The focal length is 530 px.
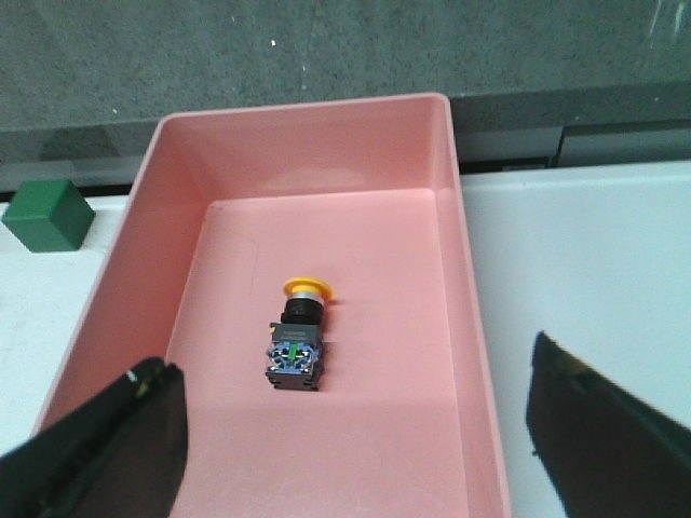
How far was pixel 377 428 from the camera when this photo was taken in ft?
1.19

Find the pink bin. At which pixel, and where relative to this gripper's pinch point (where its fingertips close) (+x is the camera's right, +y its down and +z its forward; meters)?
(475, 325), offset (0.070, 0.011, 0.173)

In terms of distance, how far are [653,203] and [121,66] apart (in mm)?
508

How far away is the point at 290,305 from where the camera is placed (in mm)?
397

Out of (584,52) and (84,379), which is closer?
(84,379)

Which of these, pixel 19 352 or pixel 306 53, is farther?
pixel 306 53

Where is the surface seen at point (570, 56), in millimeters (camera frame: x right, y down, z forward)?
(192, -160, 452)

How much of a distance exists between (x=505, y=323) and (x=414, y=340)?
0.07m

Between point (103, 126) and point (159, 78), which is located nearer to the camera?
point (103, 126)

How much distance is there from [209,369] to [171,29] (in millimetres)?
366

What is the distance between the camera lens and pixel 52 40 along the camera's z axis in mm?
576

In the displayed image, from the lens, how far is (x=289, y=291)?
0.41 meters

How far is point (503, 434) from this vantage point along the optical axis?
351mm

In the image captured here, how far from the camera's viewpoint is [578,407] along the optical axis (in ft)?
0.30

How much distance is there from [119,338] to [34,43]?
1.310ft

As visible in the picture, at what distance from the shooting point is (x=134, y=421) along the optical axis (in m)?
0.09

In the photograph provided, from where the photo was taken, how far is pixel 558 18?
48.9 cm

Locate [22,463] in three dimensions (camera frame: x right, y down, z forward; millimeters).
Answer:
(-45, 30, 75)
